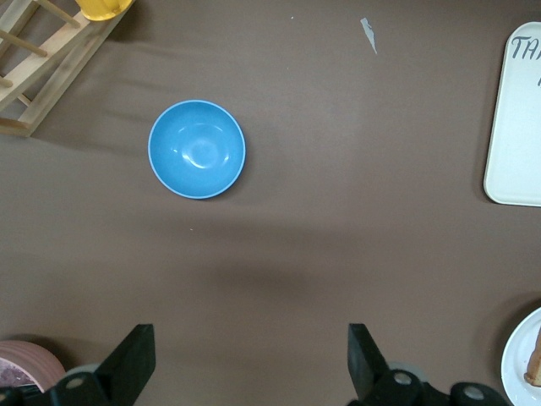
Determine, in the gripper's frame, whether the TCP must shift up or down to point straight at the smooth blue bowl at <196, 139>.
up
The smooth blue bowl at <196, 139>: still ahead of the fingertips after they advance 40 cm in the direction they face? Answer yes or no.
no
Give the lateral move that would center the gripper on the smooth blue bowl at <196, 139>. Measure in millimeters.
104 mm left
